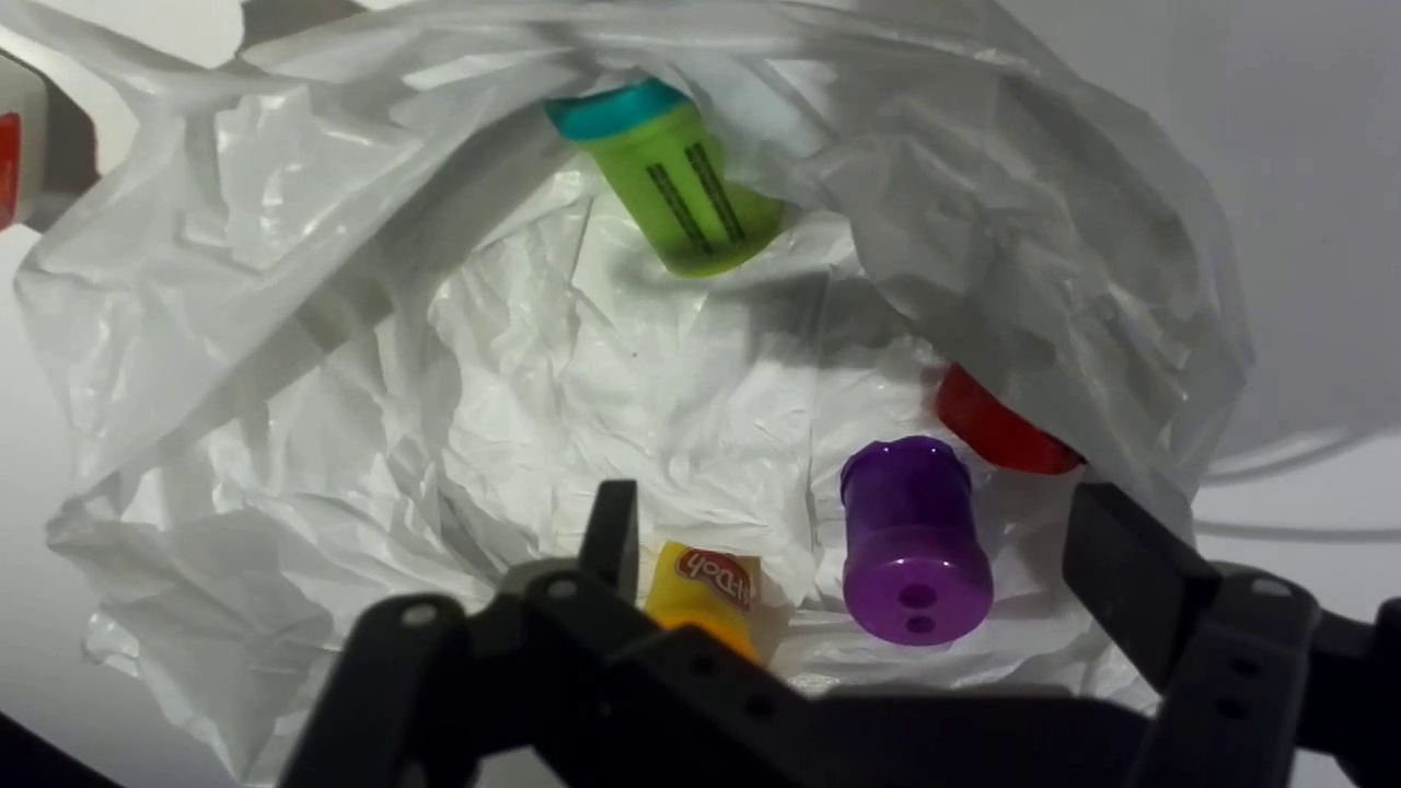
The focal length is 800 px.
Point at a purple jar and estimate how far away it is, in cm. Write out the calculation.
Position in the image: (915, 547)
Edge pixels: (897, 440), (926, 646)
Span in the image = sqrt((926 - 897)**2 + (646 - 440)**2) = 208 px
True span ~ 6.9 cm
Distance = focal length * true span / span in the image = 800 * 6.9 / 208 = 26.5 cm
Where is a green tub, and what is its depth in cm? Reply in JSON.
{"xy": [685, 193], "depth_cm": 19.7}
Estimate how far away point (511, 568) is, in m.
0.33
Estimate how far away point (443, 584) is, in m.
0.30
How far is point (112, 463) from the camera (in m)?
0.21
